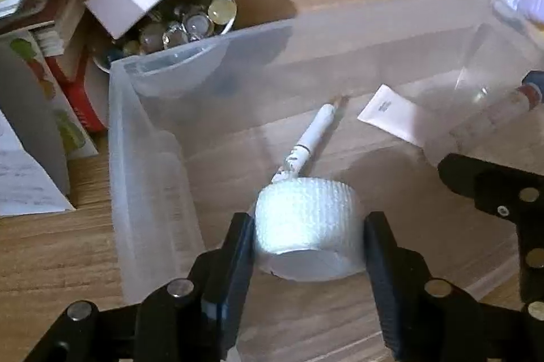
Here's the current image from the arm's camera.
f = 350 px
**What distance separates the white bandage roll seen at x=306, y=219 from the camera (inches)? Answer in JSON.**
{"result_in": 4.1}

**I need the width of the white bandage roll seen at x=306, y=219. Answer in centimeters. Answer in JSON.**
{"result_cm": 3.5}

